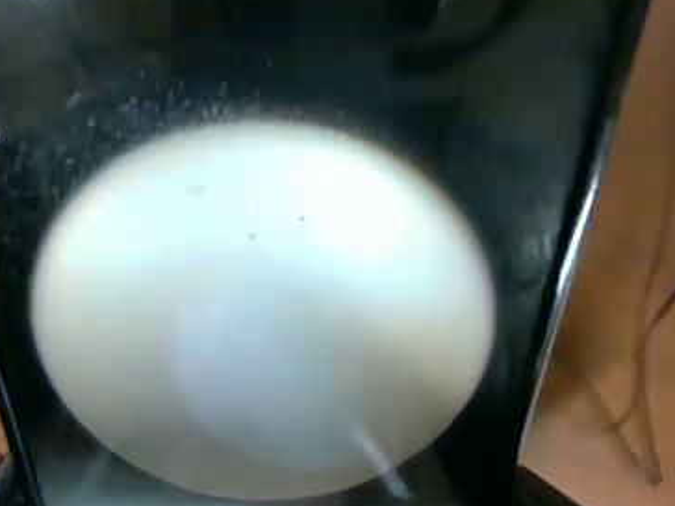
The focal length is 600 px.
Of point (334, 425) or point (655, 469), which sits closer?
point (334, 425)

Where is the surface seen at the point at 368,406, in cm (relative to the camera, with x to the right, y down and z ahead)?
(0.4, 2.2, 8.5)

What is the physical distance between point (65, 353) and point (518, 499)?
0.069m

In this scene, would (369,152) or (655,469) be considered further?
(655,469)

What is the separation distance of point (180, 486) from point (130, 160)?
0.163 feet

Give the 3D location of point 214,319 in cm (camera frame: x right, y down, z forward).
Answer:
(-1.6, 0.9, 7.7)

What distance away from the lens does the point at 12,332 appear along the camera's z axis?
0.075 m

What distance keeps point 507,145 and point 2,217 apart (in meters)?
0.061

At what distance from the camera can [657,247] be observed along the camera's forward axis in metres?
0.554

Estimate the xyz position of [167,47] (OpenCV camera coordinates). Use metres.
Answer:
(-0.019, -0.022, 0.065)

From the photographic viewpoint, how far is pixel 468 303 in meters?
0.080

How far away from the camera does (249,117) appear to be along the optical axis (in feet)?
0.225

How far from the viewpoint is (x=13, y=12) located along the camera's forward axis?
0.062 m

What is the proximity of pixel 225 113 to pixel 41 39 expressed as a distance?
0.069ft

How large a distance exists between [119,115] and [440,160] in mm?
37

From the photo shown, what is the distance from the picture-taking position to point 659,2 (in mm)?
539

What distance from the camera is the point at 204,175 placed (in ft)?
0.231

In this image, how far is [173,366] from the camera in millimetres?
79

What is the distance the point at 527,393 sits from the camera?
8.7cm

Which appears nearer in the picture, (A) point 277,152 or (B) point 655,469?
(A) point 277,152
